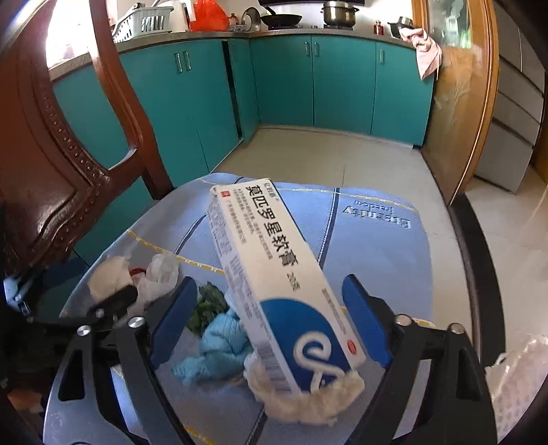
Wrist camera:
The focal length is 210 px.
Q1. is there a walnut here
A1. No

Q2. How far does the spot at (301,267) lie from the point of view of this shot (millimetres)? Just the number.
A2. 112

Q3. What's the distance to the teal cabinets near (284,75) from the camera position (millimetres)? Just the number.
A3. 1193

Q4. Estimate the distance that separates the spot at (383,175) and the spot at (253,363). Give it in millimetres. Just the number.
A4. 1178

